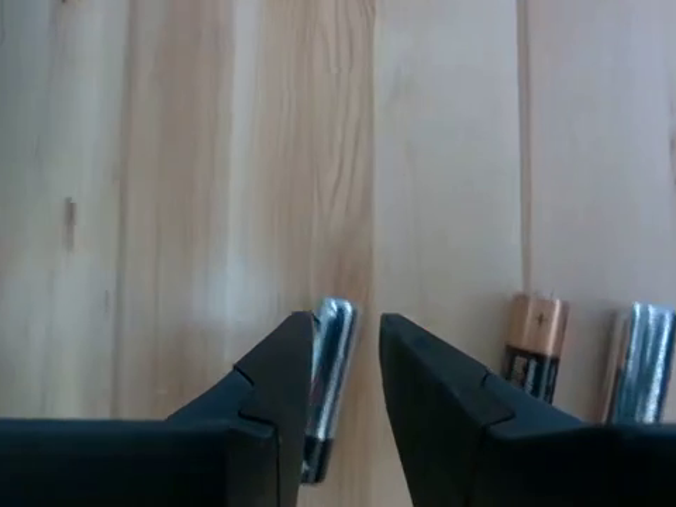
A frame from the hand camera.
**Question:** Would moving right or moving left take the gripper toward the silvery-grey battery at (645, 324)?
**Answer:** Right.

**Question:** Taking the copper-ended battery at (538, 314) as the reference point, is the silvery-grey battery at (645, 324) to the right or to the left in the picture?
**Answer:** Right.

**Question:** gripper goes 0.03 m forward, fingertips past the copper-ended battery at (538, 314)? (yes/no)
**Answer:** Yes.

